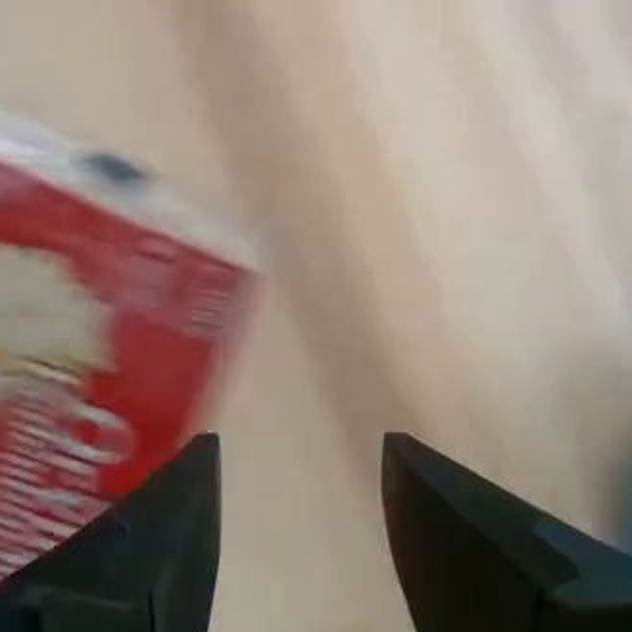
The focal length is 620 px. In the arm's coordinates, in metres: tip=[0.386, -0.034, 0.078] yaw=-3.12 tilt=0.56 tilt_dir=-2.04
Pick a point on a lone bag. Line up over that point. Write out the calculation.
Lone bag: at (2, 442)
Going straight down, the gripper lands at: (203, 442)
Gap right in the image ≈ -0.057 m
Gap up in the image ≈ 0.000 m
Image right, in the arm's axes = (cos(yaw), sin(yaw)) = (cos(-3.12), sin(-3.12)) = (-1.000, -0.022)
Image up, in the arm's axes = (-sin(yaw), cos(yaw)) = (0.022, -1.000)
Move = gap right × image right + gap up × image up = -0.057 × (-1.000, -0.022) + 0.000 × (0.022, -1.000) = (0.057, 0.001) m
Goal = tip + move = (0.386, -0.034) + (0.057, 0.001) = (0.443, -0.033) m
Distance to move = √(0.057² + 0.001²) = 0.057 m
Already lined up (within 0.02 m)? 0.057 ≥ 0.02, so no
